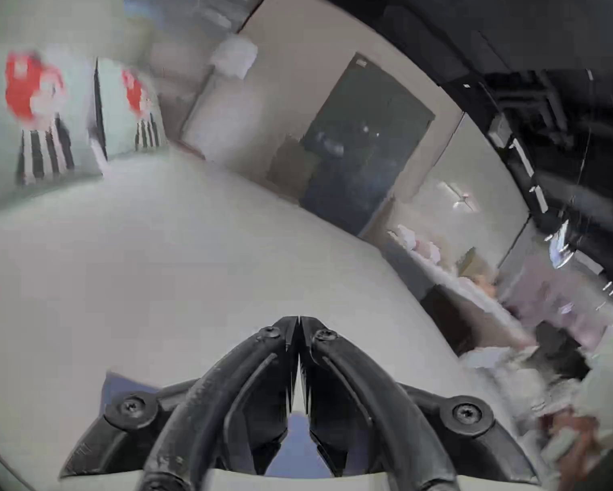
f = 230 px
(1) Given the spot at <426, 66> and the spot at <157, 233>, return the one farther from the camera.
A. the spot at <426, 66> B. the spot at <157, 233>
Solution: A
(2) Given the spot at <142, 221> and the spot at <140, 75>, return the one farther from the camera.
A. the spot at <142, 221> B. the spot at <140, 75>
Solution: B
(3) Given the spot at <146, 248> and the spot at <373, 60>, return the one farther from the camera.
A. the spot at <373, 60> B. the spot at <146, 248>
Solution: A
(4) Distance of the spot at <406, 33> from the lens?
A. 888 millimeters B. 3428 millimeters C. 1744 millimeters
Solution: C
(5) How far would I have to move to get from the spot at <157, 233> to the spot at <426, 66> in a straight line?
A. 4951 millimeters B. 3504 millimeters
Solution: B
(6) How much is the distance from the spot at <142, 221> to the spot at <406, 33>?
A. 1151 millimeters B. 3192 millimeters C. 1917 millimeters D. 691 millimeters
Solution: B
